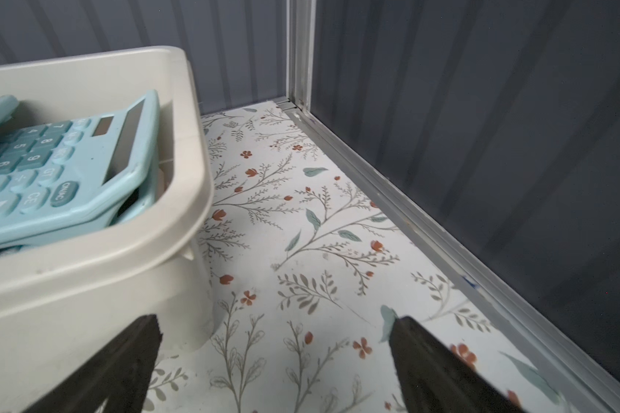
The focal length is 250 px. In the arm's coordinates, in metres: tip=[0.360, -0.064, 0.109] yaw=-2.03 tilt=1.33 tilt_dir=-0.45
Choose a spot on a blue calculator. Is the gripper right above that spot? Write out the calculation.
Blue calculator: at (41, 185)
Going straight down, the gripper lands at: (282, 399)
Gap right in the picture ≈ -0.136 m
Gap up in the picture ≈ 0.067 m
Picture right, in the arm's axes = (cos(yaw), sin(yaw)) = (cos(-2.03), sin(-2.03)) = (-0.443, -0.896)
Picture up, in the arm's axes = (-sin(yaw), cos(yaw)) = (0.896, -0.443)
Move = gap right * picture right + gap up * picture up = -0.136 * (-0.443, -0.896) + 0.067 * (0.896, -0.443) = (0.120, 0.092) m
Goal = tip + move = (0.360, -0.064) + (0.120, 0.092) = (0.480, 0.028) m
Length of the move = sqrt(0.120^2 + 0.092^2) = 0.151 m
Lined up (within 0.02 m)? 0.151 >= 0.02, so no
